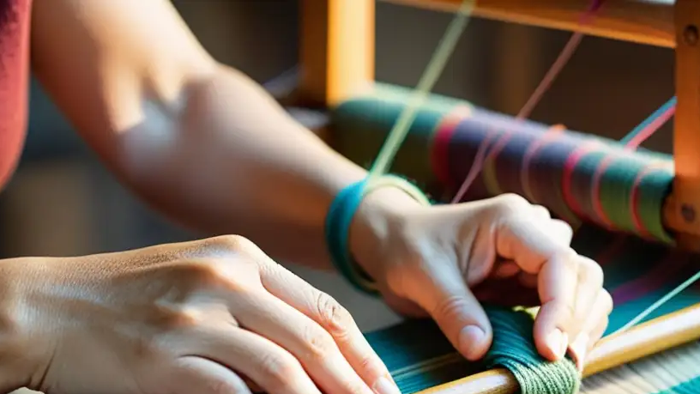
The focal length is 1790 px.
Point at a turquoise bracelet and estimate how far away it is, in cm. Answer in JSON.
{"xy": [345, 223], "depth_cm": 93.6}
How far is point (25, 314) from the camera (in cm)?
73.7
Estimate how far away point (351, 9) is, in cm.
113.2
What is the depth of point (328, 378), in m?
0.745
